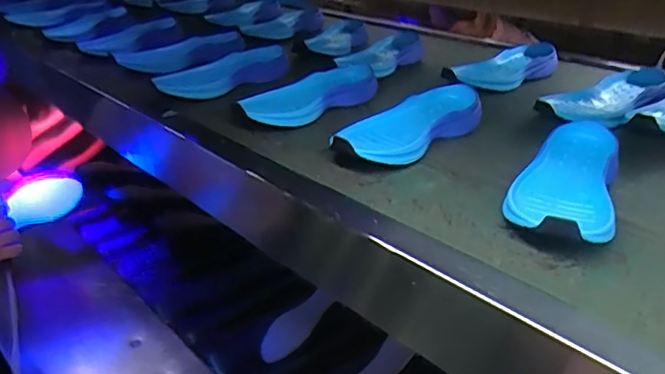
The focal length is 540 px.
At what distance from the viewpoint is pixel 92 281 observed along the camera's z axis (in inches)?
44.26

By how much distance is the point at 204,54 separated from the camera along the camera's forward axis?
98.3cm

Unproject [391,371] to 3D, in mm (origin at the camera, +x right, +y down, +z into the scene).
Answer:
(97, 303, 889)

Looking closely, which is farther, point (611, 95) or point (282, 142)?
point (611, 95)

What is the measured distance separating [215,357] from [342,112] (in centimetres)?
53.0

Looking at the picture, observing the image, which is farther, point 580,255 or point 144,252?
point 144,252

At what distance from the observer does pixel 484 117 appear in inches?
29.42

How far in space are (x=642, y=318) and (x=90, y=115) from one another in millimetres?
1018

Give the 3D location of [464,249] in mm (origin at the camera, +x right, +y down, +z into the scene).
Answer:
(117, 56, 479)

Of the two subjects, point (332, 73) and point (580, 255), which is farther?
point (332, 73)

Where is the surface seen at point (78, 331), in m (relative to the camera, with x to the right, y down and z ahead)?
(-0.480, 0.274, 1.024)

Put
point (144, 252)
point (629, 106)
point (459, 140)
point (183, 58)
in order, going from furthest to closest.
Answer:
point (144, 252) → point (183, 58) → point (629, 106) → point (459, 140)

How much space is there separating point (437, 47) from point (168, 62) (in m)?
0.58

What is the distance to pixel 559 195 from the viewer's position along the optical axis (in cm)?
52.5

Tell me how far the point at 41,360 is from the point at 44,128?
116.2 cm

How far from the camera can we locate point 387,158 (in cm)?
61.7

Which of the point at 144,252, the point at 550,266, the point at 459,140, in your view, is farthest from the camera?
the point at 144,252

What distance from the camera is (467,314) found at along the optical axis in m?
0.89

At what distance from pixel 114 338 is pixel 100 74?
19.44 inches

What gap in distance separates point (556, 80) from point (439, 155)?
44.2cm

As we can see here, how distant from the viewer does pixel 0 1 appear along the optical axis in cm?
157.2

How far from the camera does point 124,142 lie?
1.07 meters

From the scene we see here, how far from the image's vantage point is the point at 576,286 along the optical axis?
430mm
